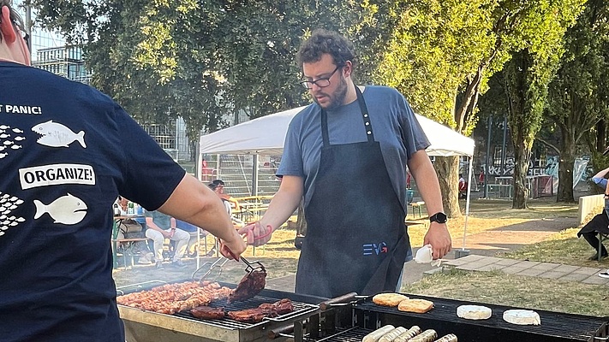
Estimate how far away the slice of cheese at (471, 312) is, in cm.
218.0
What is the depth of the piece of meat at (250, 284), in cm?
283.0
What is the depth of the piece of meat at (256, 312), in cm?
250.6
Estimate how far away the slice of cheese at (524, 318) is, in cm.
211.3
